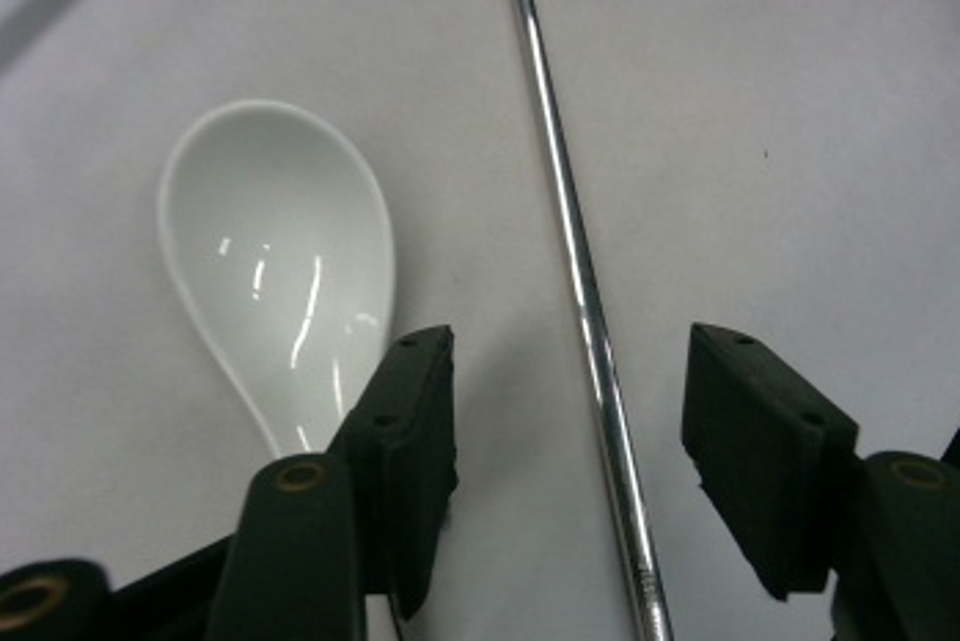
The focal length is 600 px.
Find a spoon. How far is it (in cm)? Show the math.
Pixel: (273, 215)
Endpoints: (191, 318), (386, 221)
Apparent size = √((386 − 191)² + (318 − 221)²) = 218 px
Real size ≈ 4.3 cm
Depth = focal length × real size ÷ apparent size = 600 × 4.3 ÷ 218 = 11.8 cm
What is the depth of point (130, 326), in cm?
12.6
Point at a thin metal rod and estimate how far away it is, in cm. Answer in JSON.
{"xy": [642, 570], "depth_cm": 13.3}
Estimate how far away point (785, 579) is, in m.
0.076
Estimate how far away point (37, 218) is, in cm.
12.6
